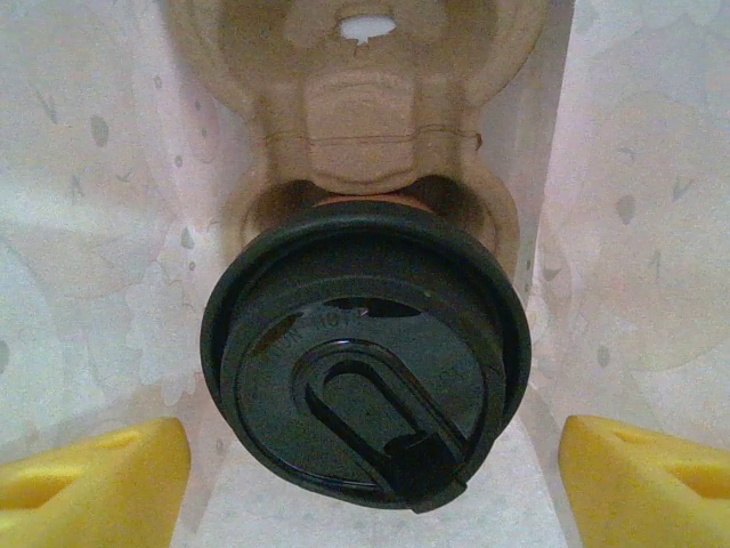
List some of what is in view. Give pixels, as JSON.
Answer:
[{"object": "takeout coffee", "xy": [365, 355]}, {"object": "pulp carrier", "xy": [365, 114]}]

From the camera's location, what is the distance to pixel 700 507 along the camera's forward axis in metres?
0.058

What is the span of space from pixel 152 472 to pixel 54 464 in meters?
0.015

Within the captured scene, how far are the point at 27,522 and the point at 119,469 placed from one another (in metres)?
0.015

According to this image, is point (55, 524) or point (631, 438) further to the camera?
point (631, 438)

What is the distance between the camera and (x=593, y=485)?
0.081 metres

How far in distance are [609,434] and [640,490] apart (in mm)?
13

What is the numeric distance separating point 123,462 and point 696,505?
3.31 inches

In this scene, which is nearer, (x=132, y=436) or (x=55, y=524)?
(x=55, y=524)

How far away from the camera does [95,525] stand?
0.065m

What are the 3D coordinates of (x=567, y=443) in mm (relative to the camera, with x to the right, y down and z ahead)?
(41, 35, 91)

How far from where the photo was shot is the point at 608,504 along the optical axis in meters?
0.076

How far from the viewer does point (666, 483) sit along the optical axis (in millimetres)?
63

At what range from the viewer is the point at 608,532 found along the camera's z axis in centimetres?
7.6

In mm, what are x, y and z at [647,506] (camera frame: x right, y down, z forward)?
(42, 35, 66)

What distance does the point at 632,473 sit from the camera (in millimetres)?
69

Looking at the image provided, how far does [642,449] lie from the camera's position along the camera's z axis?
0.074m
